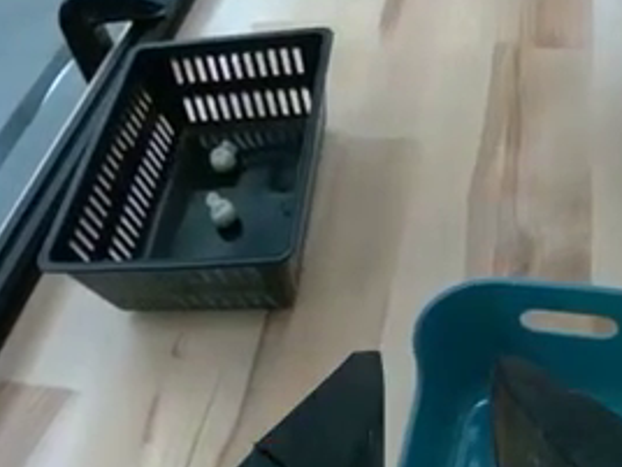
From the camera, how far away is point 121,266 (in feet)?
1.033

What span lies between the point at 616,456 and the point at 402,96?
0.370 metres

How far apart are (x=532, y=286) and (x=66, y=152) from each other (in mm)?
287

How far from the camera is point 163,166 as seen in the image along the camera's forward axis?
0.420m

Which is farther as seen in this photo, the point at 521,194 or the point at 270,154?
the point at 270,154

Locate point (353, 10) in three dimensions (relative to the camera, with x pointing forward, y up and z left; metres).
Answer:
(0.491, 0.144, -0.029)

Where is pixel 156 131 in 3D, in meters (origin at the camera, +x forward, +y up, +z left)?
(0.422, 0.056, 0.083)

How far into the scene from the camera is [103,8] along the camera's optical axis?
502mm

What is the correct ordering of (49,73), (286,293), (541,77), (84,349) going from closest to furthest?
(286,293) → (84,349) → (541,77) → (49,73)

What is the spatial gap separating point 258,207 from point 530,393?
310 millimetres

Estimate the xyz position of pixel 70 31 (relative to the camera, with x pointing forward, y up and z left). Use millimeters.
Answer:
(519, 134, 159)

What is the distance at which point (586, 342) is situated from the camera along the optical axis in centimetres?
26.3

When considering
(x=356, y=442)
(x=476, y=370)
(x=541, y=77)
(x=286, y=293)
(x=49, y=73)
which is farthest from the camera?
(x=49, y=73)

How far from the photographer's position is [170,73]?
423 millimetres

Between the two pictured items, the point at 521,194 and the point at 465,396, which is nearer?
the point at 465,396

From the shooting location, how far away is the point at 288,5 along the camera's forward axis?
0.511m

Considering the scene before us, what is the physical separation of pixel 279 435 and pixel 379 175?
31.9cm

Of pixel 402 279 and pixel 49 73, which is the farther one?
pixel 49 73

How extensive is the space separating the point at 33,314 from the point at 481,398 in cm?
22.4

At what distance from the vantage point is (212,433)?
0.314 m

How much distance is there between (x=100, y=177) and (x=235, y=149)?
80 mm

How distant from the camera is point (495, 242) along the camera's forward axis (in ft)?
1.131

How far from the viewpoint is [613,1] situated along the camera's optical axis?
442 millimetres
